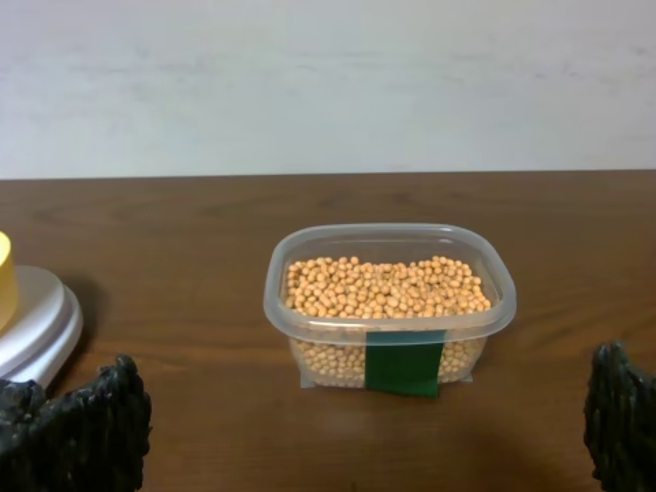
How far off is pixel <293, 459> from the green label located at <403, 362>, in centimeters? My estimate is 8.6 centimeters.
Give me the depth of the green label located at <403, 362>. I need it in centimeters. 26.6 centimeters.
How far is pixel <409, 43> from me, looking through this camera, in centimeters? Approximately 53.5 centimeters.
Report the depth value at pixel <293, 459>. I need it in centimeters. Depth: 26.1 centimeters.
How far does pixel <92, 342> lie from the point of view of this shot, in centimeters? Roughly 35.2 centimeters.
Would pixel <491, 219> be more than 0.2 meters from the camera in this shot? yes
